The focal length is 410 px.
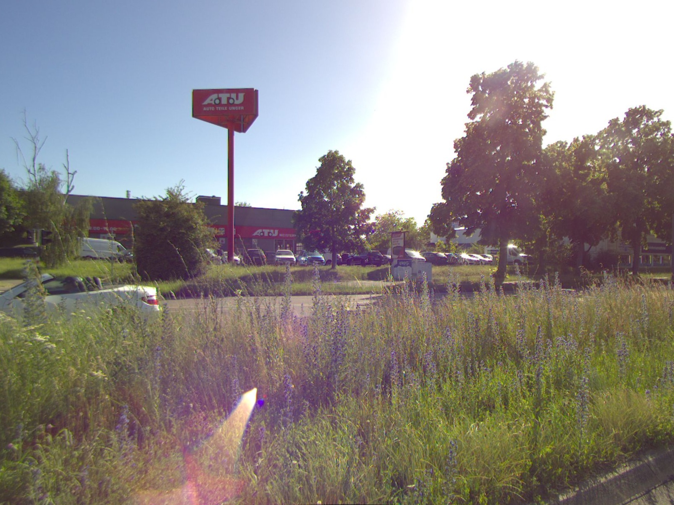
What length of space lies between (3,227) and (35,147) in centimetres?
1694

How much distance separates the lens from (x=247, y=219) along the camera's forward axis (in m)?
57.3

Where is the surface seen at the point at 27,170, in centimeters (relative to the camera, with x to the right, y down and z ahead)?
(-2233, -569, 3083)

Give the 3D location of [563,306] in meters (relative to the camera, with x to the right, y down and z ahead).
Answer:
(3.67, 0.84, 6.56)

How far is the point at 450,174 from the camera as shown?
33.1 m

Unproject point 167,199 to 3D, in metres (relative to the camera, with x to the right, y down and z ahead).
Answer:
(-11.26, -3.40, 28.11)

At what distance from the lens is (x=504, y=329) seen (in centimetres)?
513

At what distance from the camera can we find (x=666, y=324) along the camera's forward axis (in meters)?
6.22

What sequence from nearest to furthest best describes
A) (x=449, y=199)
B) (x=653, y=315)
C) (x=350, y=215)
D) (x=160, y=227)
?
(x=653, y=315) → (x=160, y=227) → (x=350, y=215) → (x=449, y=199)

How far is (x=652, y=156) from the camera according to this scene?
38.7 m

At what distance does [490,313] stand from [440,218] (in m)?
28.4

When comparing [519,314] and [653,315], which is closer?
[519,314]

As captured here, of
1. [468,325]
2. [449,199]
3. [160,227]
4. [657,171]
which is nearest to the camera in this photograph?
[468,325]

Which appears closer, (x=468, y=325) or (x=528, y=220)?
(x=468, y=325)

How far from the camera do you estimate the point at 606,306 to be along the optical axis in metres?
6.97

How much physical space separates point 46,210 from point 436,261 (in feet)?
105

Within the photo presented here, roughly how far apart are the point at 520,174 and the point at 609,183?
434 inches

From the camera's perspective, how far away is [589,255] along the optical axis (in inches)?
2220

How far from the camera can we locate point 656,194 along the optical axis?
134 feet

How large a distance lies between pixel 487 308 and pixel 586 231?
124 feet

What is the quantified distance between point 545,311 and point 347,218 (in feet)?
89.8

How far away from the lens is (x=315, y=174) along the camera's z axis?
101 ft

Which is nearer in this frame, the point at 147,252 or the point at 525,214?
the point at 147,252
